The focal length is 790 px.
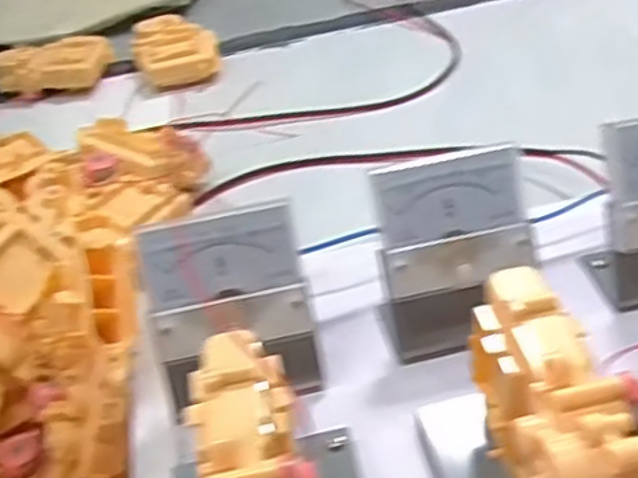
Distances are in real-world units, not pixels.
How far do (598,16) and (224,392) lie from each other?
2.037ft

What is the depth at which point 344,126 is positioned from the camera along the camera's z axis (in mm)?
626

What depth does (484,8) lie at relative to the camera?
752 mm

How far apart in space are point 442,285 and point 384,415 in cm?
5.8

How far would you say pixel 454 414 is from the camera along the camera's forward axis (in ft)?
1.028

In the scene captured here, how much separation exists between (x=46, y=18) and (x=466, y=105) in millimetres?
476

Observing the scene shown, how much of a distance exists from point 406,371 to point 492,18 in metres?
0.491

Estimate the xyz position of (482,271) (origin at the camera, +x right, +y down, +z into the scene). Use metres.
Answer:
(0.068, 0.014, 0.326)

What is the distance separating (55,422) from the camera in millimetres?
340

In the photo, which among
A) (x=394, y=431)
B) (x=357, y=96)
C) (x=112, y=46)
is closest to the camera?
(x=394, y=431)

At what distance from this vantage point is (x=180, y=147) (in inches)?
21.88

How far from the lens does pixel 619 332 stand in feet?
1.132

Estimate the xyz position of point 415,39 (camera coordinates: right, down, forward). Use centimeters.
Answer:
(8.8, -18.1, 71.8)

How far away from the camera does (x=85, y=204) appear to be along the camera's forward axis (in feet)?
1.501

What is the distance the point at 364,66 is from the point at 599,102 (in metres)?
0.200

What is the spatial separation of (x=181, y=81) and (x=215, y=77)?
0.120 feet

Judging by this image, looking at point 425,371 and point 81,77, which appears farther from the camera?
point 81,77

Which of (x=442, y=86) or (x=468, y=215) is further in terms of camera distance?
(x=442, y=86)

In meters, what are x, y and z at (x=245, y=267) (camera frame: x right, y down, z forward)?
(-0.029, 0.012, 0.316)

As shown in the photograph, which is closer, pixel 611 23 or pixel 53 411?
pixel 53 411

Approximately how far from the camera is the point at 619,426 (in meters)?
0.210

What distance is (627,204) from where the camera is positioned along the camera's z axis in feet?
1.089

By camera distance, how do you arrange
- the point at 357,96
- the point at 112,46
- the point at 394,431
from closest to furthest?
the point at 394,431 < the point at 357,96 < the point at 112,46
